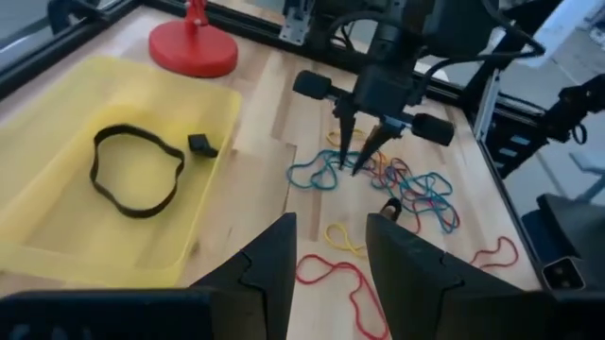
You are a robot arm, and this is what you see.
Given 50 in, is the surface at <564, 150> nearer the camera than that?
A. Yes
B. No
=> B.
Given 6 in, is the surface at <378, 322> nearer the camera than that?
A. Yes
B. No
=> B.
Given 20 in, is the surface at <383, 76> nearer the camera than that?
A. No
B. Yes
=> B.
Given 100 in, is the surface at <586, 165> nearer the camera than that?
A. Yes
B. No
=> A.
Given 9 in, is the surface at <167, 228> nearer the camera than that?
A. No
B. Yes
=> A.
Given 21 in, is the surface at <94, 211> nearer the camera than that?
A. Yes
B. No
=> A.
